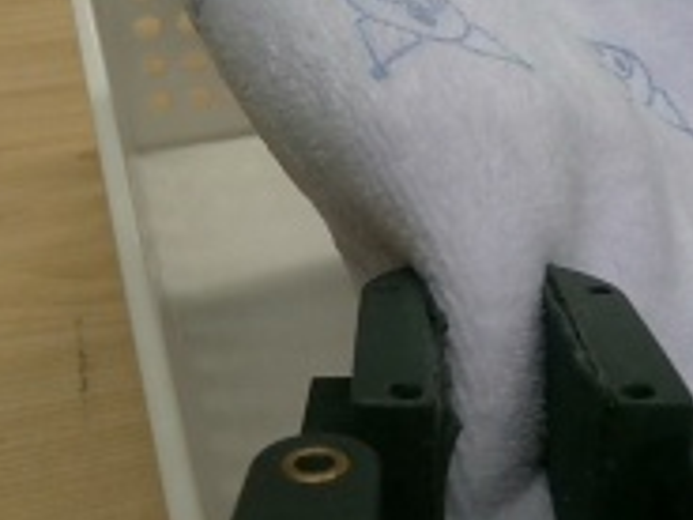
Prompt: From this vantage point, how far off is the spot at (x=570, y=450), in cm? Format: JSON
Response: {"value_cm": 8.4}

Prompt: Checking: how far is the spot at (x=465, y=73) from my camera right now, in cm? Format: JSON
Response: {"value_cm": 10.0}

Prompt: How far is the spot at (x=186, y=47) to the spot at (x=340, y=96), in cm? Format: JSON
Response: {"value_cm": 22.4}

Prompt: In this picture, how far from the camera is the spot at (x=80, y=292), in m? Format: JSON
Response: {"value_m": 0.283}

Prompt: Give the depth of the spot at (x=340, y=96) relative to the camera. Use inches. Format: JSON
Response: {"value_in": 3.8}

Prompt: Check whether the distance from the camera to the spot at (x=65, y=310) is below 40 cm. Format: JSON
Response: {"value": true}

